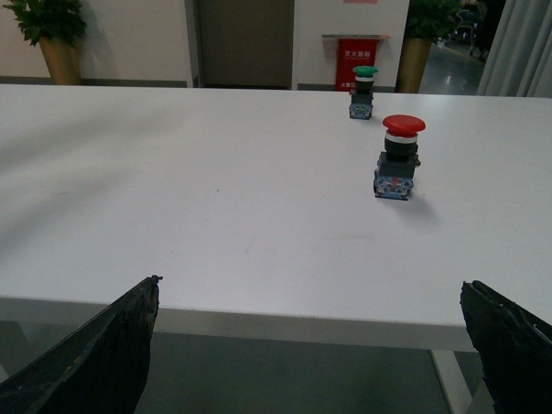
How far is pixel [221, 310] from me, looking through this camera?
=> ~24.3 centimeters
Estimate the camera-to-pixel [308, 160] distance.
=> ~45.2 centimeters
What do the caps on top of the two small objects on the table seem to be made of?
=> They seem to be made of plastic.
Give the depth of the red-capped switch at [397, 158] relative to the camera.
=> ~34.9 centimeters
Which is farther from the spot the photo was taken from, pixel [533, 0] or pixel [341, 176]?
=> Pixel [533, 0]
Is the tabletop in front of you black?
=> No, it's white
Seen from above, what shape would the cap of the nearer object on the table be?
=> Round, like a disc
